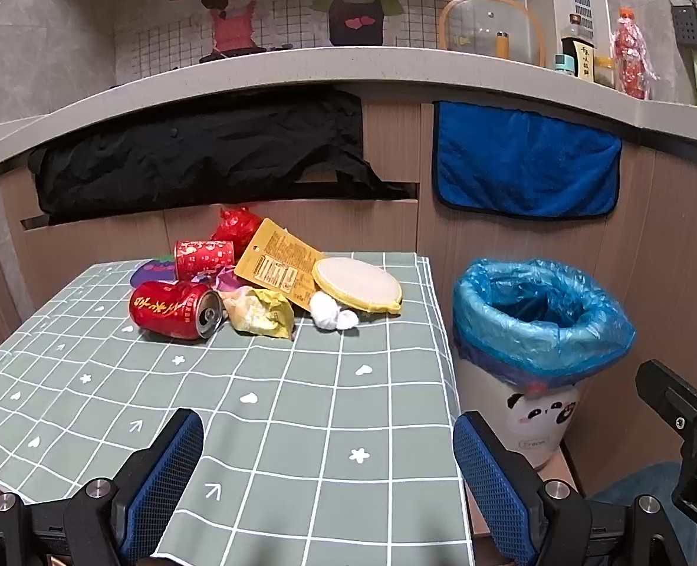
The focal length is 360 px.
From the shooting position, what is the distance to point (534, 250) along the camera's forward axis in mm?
575

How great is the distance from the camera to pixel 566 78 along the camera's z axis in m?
0.425

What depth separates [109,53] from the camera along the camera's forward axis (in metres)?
0.870

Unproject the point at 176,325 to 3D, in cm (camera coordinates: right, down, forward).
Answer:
(-17.9, 4.2, 34.6)

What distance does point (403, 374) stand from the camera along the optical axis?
0.316m

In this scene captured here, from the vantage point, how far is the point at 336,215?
573mm

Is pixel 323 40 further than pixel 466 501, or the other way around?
pixel 323 40

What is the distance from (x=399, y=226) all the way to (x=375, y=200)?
58mm

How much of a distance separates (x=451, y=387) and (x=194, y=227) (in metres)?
0.499

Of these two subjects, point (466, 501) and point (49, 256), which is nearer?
point (466, 501)

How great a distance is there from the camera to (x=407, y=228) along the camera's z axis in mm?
576

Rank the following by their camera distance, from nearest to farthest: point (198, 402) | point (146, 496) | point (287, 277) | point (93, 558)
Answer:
1. point (93, 558)
2. point (146, 496)
3. point (198, 402)
4. point (287, 277)

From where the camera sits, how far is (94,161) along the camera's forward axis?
52.0 centimetres

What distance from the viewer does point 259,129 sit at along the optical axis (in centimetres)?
50.9

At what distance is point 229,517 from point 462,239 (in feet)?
1.704

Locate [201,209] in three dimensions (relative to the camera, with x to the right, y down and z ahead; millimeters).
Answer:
(-248, -129, 577)

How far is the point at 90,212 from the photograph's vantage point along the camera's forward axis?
58.1cm

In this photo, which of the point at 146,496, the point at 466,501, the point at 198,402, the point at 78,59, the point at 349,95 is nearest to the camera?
the point at 146,496

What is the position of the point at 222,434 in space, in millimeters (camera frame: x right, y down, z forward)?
(-97, 116, 251)

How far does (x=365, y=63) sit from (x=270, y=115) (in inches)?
6.33

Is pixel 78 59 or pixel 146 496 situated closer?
pixel 146 496

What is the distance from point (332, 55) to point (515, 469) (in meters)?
0.527

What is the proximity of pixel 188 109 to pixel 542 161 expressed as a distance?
570mm
